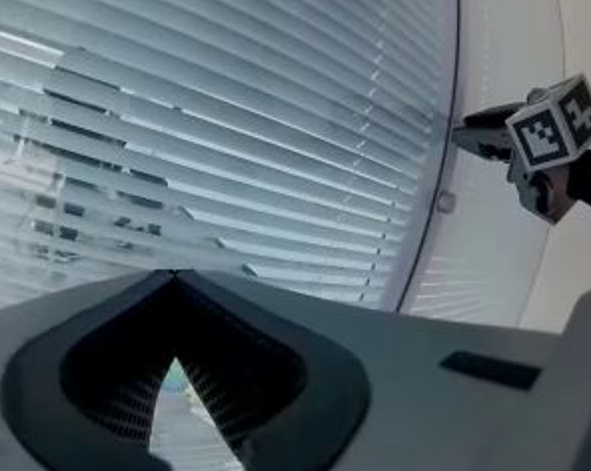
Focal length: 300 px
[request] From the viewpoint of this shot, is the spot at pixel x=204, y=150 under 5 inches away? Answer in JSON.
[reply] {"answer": false}
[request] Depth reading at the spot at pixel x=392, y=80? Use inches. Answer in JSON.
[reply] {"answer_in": 15.5}
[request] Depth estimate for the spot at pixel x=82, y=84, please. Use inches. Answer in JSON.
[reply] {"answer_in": 6.4}
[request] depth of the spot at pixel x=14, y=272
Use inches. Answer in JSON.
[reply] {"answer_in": 7.0}
